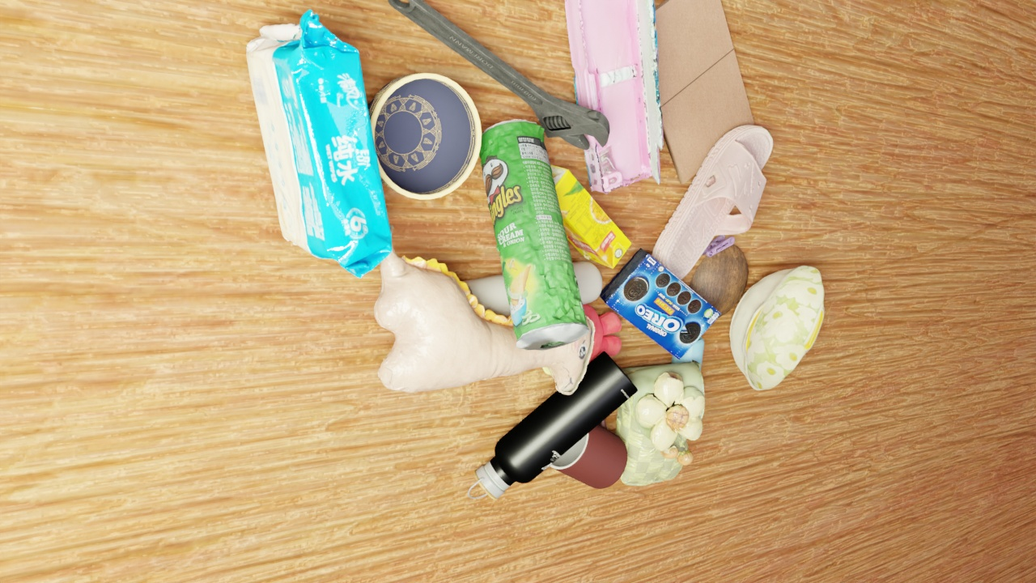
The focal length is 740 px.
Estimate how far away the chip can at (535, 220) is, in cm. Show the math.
Edge pixels: (504, 121), (555, 347)
Actual size across the line of sight: about 22.5 cm
Size in the image = sqrt((555 - 504)^2 + (347 - 121)^2) = 232 px
Depth = focal length * actual size / size in the image = 740 * 22.5 / 232 = 71.8 cm
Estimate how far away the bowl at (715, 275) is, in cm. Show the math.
Edge pixels: (741, 249), (701, 296)
Actual size across the line of sight: about 8.5 cm
Size in the image = sqrt((741 - 701)^2 + (296 - 249)^2) = 62 px
Depth = focal length * actual size / size in the image = 740 * 8.5 / 62 = 101.5 cm
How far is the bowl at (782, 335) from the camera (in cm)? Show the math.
Edge pixels: (818, 269), (738, 368)
Actual size across the line of sight: about 18.2 cm
Size in the image = sqrt((818 - 738)^2 + (368 - 269)^2) = 127 px
Depth = focal length * actual size / size in the image = 740 * 18.2 / 127 = 106.0 cm
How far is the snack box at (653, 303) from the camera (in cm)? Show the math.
Edge pixels: (619, 271), (699, 338)
Actual size across the line of sight: about 13.1 cm
Size in the image = sqrt((699 - 619)^2 + (338 - 271)^2) = 104 px
Depth = focal length * actual size / size in the image = 740 * 13.1 / 104 = 93.2 cm
